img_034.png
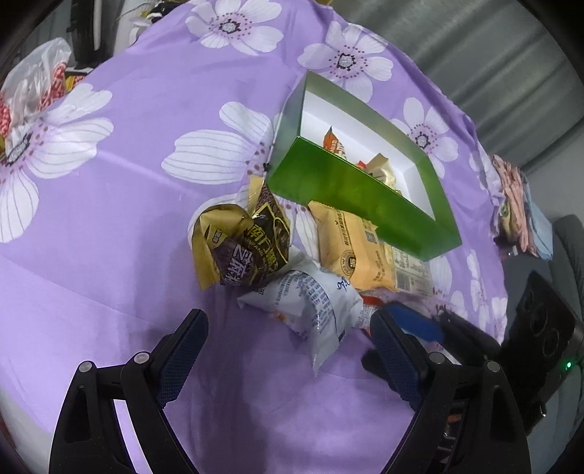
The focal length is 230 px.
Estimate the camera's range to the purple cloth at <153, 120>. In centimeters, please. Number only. 16.4
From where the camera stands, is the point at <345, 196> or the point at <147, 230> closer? point at <147, 230>
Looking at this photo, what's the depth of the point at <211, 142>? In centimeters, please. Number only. 19.2
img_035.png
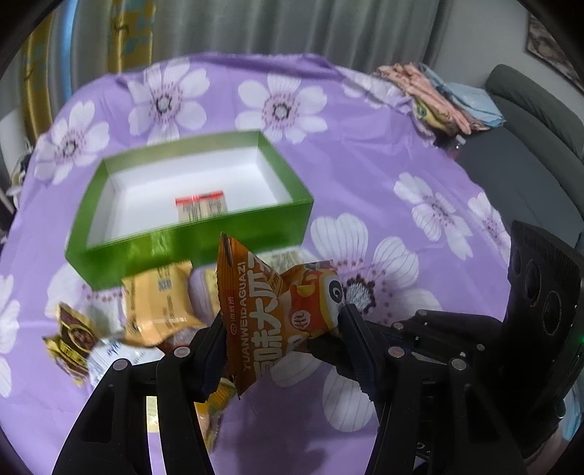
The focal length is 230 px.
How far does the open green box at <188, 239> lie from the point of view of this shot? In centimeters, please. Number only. 19.1
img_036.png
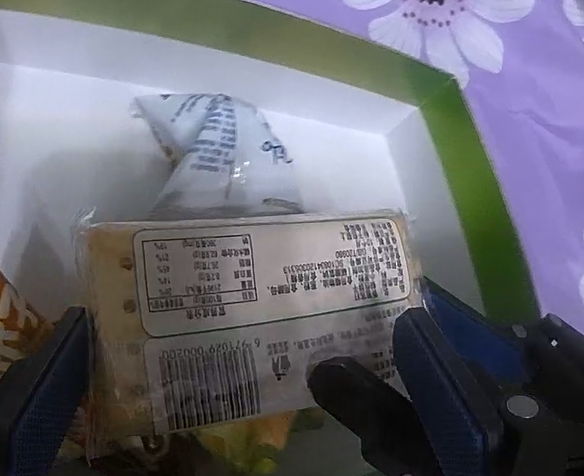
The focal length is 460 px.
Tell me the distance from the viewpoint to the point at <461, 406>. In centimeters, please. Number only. 7.9
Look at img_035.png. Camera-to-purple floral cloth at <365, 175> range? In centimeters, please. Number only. 39.9
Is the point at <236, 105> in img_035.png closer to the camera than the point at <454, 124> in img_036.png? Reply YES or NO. NO
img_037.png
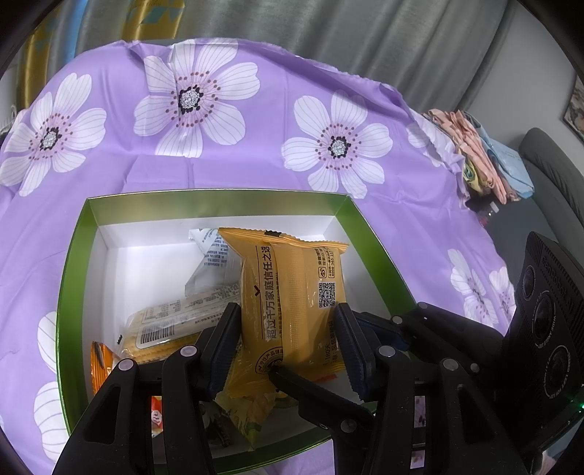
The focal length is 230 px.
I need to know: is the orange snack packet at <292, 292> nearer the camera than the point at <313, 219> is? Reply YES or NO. YES
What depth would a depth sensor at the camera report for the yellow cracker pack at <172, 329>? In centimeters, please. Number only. 12.3
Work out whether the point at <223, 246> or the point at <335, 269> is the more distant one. point at <223, 246>
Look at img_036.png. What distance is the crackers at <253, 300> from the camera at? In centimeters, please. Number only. 11.6
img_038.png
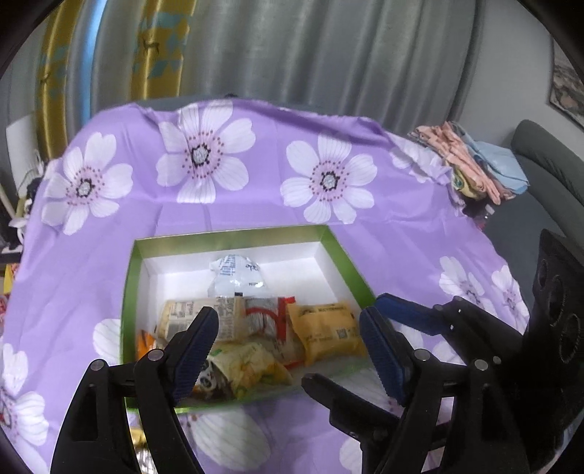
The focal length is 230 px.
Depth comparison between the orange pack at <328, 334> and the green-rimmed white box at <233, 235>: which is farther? green-rimmed white box
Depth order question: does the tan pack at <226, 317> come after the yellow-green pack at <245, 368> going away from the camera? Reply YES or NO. YES
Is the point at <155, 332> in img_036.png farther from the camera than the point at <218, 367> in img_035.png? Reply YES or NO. YES
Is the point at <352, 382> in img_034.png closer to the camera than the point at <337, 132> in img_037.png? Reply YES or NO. YES
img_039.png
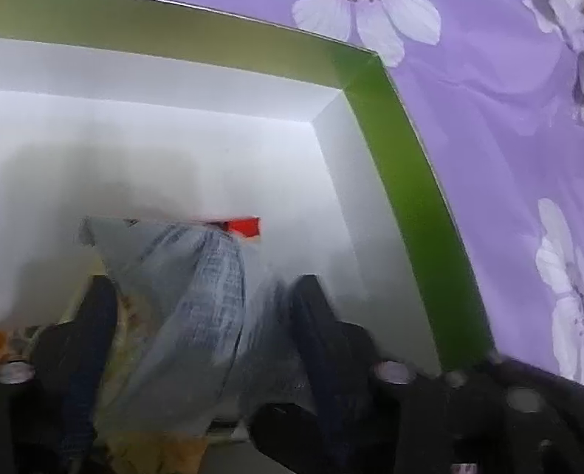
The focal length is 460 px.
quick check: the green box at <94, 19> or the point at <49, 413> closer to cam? point at <49, 413>
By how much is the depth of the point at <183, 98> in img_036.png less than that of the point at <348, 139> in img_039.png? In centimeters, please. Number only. 7.9
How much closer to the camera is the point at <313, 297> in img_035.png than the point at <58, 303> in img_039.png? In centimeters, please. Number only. 4.7
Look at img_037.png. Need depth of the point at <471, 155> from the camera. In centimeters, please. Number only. 45.2
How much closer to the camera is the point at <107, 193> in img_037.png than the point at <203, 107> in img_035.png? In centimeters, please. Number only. 22.1
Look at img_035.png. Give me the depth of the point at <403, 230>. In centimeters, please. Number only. 32.2
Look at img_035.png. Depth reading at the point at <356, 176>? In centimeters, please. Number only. 39.0
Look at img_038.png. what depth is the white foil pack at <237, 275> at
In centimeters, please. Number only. 25.1
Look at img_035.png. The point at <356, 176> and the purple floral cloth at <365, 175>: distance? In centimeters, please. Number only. 2.6
